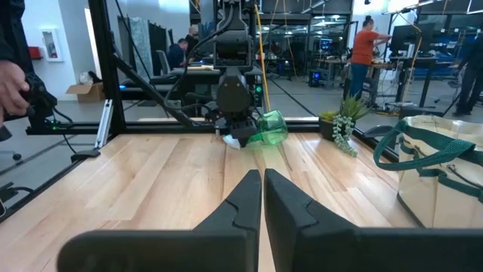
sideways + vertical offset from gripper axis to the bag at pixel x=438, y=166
23.2 cm right; 8.0 cm down

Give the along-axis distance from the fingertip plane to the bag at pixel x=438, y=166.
16.8 cm

